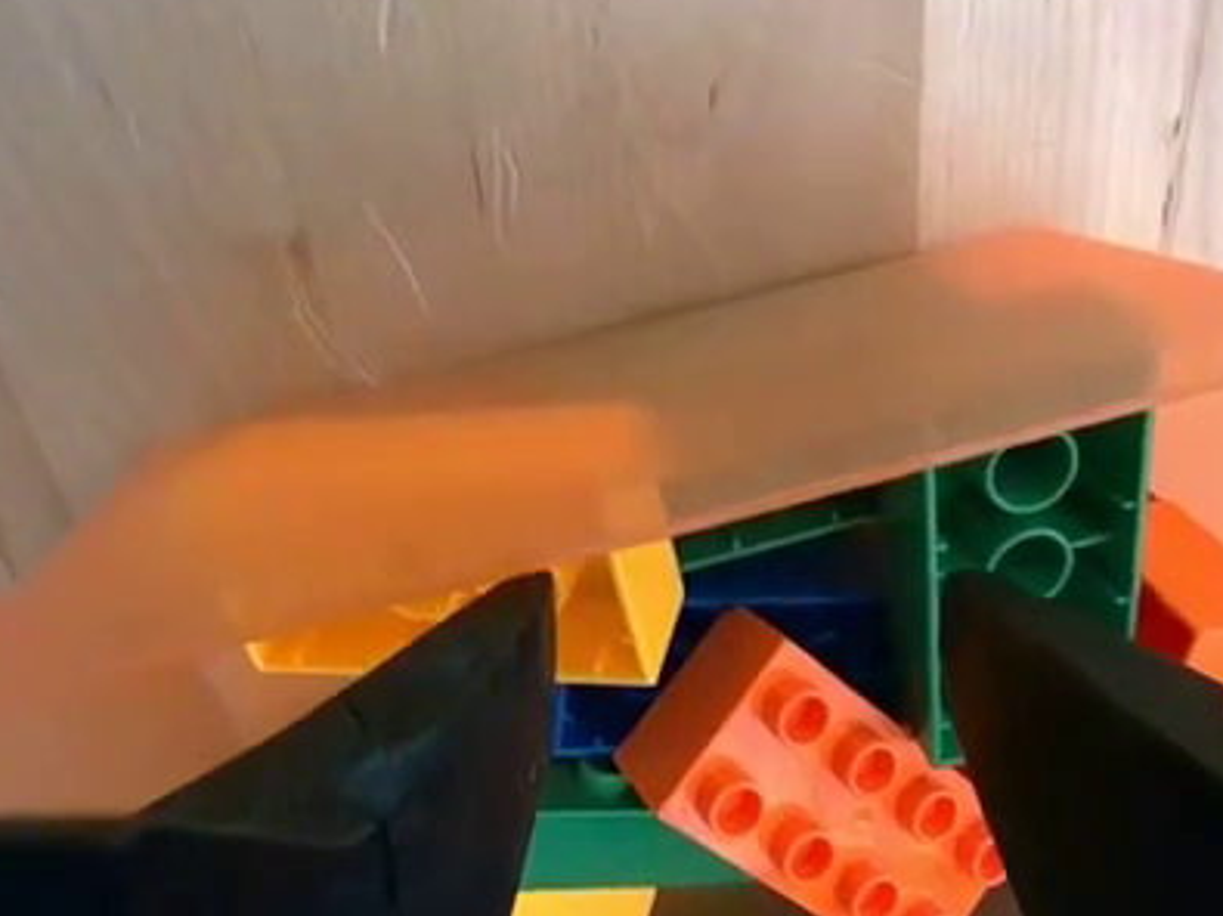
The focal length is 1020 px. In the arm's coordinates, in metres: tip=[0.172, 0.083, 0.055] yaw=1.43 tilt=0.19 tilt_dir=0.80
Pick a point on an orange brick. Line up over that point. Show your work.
Orange brick: pixel (815, 787)
Going straight down, the gripper lands at: (661, 396)
Error right in the image ≈ 0.017 m
Error up in the image ≈ -0.046 m
Image right, in the arm's axes = (cos(yaw), sin(yaw)) = (cos(1.43), sin(1.43)) = (0.140, 0.990)
Image up, in the arm's axes = (-sin(yaw), cos(yaw)) = (-0.990, 0.140)
Move = error right × image right + error up × image up = 0.017 × (0.140, 0.990) + (-0.046) × (-0.990, 0.140) = (0.048, 0.010) m
New position = tip + move = (0.172, 0.083) + (0.048, 0.010) = (0.220, 0.093) m
Distance to move = √(0.048² + 0.010²) = 0.049 m
Already lined up (within 0.02 m)? 0.049 ≥ 0.02, so no
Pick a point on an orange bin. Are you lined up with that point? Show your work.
Orange bin: pixel (596, 434)
Going straight down, the gripper lands at: (661, 396)
Error right in the image ≈ -0.014 m
Error up in the image ≈ 0.015 m (measured in the arm's xy plane; from this camera angle, the point appears below the landing spot)
Image right, in the arm's axes = (cos(yaw), sin(yaw)) = (cos(1.43), sin(1.43)) = (0.140, 0.990)
Image up, in the arm's axes = (-sin(yaw), cos(yaw)) = (-0.990, 0.140)
Move = error right × image right + error up × image up = -0.014 × (0.140, 0.990) + 0.015 × (-0.990, 0.140) = (-0.017, -0.012) m
New position = tip + move = (0.172, 0.083) + (-0.017, -0.012) = (0.155, 0.071) m
Distance to move = √((-0.017)² + (-0.012)²) = 0.021 m
Lined up (within 0.02 m)? 0.021 ≥ 0.02, so no
